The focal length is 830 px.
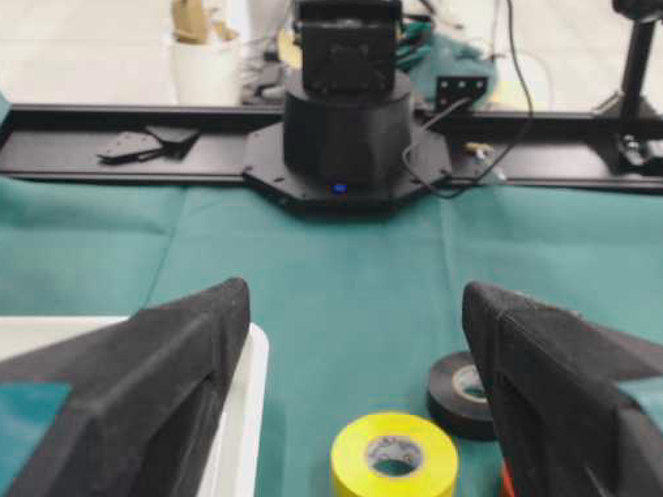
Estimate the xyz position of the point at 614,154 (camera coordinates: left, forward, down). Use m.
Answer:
(-0.306, 0.901, -0.102)

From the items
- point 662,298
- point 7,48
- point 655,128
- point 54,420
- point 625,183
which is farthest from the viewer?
point 7,48

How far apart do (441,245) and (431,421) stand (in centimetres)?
22.9

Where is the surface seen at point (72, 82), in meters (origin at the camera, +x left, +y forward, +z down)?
(0.981, 3.157, -0.628)

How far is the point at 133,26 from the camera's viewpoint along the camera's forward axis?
3783 mm

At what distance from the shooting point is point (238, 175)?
0.838 metres

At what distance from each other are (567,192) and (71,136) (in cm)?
53.9

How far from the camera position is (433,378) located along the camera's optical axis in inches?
21.66

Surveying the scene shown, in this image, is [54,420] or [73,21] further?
[73,21]

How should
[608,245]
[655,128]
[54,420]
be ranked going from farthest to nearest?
[655,128] → [608,245] → [54,420]

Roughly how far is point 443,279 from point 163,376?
1.928 ft

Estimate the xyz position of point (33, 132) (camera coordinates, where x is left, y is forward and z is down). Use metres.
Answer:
(0.337, 0.941, -0.131)

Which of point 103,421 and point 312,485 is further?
point 312,485

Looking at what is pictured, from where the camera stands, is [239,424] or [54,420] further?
[239,424]

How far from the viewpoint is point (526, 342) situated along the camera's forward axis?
0.421 ft

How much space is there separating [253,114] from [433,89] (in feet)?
0.813

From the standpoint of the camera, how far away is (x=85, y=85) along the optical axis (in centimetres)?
313.0

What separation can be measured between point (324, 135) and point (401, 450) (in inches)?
14.19

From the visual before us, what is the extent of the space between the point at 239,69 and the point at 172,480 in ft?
9.332

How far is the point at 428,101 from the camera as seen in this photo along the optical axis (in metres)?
1.027

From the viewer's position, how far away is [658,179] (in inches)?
32.96

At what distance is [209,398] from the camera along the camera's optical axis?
0.463 ft

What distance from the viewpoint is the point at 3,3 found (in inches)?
162.11
